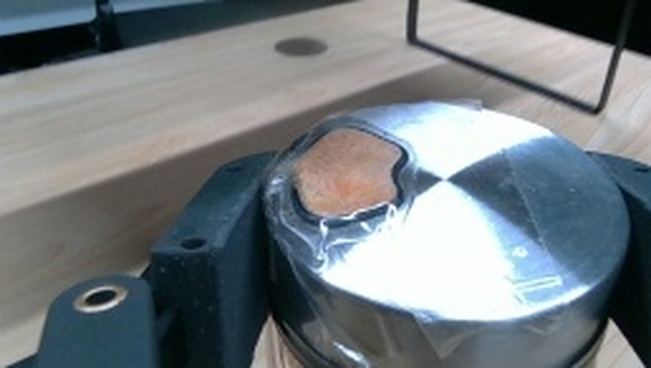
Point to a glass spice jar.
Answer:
(447, 225)

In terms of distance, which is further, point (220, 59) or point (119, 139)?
point (220, 59)

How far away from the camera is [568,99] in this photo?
0.301 metres

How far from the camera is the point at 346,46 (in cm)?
37.8

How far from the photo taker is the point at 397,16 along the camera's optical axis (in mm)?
449

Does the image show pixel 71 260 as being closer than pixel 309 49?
Yes

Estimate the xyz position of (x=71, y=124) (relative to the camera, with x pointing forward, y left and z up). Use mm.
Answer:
(269, 119, 28)

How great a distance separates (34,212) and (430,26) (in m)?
0.314

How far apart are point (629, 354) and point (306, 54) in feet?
0.885

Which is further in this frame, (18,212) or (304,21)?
(304,21)

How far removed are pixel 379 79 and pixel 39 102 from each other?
0.183 metres

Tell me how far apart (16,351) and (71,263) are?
0.124 feet

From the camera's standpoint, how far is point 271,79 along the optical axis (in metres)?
0.324

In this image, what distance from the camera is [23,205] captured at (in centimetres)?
21.4

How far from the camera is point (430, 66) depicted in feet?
1.140

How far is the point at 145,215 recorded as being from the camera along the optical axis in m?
0.209

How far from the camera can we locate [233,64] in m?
0.344

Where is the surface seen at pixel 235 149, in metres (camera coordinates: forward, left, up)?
(0.251, 0.040, 0.016)
